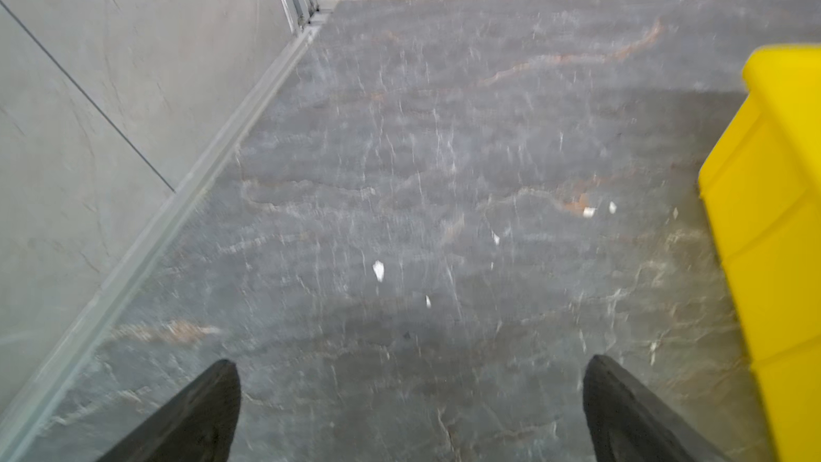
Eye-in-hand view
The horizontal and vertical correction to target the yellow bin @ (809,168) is six inches to the right and one inch up.
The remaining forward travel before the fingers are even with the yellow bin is two inches.
